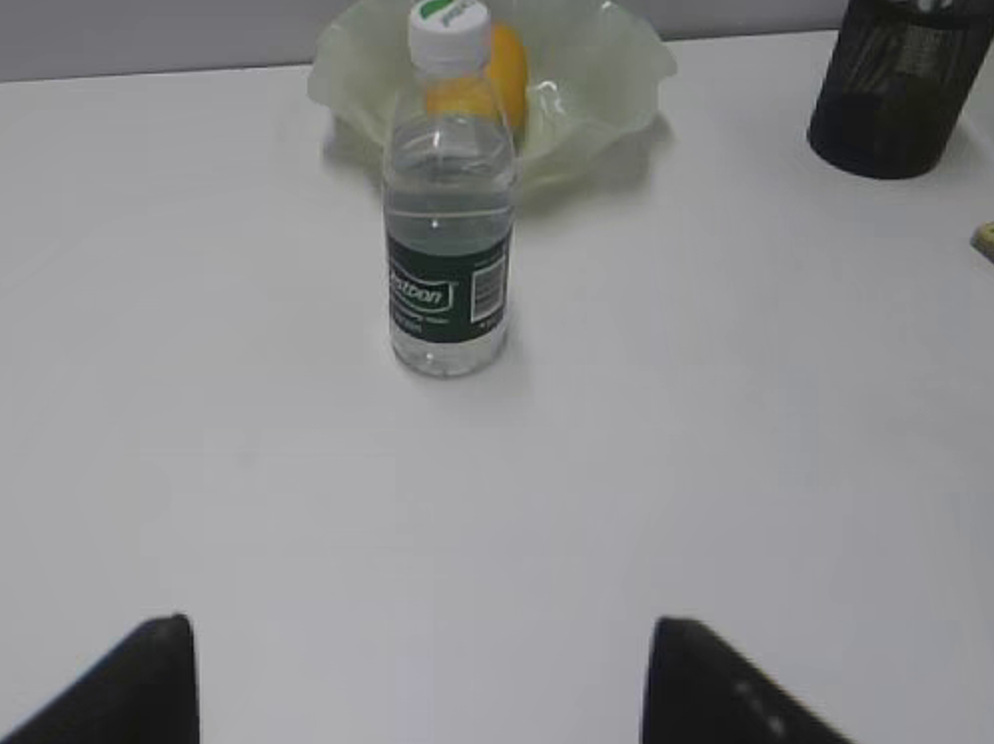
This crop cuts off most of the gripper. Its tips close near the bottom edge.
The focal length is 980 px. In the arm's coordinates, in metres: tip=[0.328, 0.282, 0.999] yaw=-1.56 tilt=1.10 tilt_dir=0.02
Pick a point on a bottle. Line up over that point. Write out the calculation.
Bottle: pixel (450, 152)
Spot straight below the gripper: below the image
Error right in the image ~ 0.015 m
Error up in the image ~ 0.300 m
Image right, in the arm's axes = (cos(yaw), sin(yaw)) = (cos(-1.56), sin(-1.56)) = (0.011, -1.000)
Image up, in the arm's axes = (-sin(yaw), cos(yaw)) = (1.000, 0.011)
Move = error right * image right + error up * image up = 0.015 * (0.011, -1.000) + 0.300 * (1.000, 0.011) = (0.300, -0.012) m
Target = tip + move = (0.328, 0.282) + (0.300, -0.012) = (0.628, 0.270) m
Length of the move = sqrt(0.300**2 + (-0.012)**2) = 0.300 m
Already lined up (within 0.02 m)? 0.300 >= 0.02, so no
